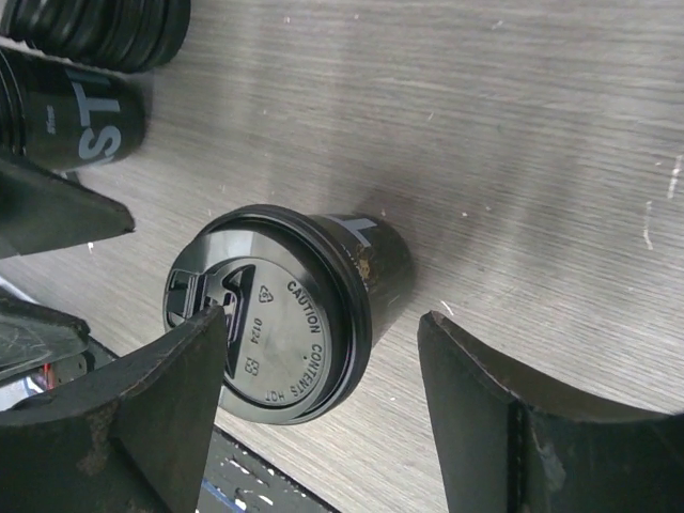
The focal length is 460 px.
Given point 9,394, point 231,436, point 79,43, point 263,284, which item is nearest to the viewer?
point 263,284

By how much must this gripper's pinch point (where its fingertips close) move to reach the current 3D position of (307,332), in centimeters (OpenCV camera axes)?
(-0.6, 0.7, 1.6)

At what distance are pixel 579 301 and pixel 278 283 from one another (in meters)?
0.14

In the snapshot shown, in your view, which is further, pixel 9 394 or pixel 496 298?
pixel 9 394

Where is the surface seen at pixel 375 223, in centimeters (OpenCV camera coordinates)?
(1.7, -1.7, 24.1)

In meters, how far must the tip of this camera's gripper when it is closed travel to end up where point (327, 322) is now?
0.01

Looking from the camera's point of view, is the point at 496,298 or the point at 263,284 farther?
the point at 496,298

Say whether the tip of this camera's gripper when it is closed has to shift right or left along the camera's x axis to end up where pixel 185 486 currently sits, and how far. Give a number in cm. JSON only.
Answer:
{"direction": "left", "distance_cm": 3.0}

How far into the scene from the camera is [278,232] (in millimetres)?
170

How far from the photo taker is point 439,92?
0.743ft

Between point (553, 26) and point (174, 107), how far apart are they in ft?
0.80

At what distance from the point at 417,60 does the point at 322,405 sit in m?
0.17

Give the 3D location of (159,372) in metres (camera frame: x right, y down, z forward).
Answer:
(-0.036, 0.023, 0.090)

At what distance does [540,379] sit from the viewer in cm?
8.8

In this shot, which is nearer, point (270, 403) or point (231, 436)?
point (270, 403)

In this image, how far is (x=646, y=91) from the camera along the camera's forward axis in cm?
18.5

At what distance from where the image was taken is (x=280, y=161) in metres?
0.28

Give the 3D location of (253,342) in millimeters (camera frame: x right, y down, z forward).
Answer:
(-34, 33, 178)

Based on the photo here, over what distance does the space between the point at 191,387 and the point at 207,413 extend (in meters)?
0.02

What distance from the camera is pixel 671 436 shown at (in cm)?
4.4

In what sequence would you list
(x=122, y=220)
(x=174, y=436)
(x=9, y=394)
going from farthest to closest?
(x=9, y=394) → (x=122, y=220) → (x=174, y=436)

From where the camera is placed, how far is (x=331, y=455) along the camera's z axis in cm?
31.4

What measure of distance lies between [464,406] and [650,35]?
0.558ft

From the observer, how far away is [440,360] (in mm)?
118

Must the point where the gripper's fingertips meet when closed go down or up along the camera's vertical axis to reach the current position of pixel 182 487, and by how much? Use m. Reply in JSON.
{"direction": "down", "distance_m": 0.032}

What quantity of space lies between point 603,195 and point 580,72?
0.172ft

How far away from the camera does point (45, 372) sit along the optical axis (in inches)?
19.27
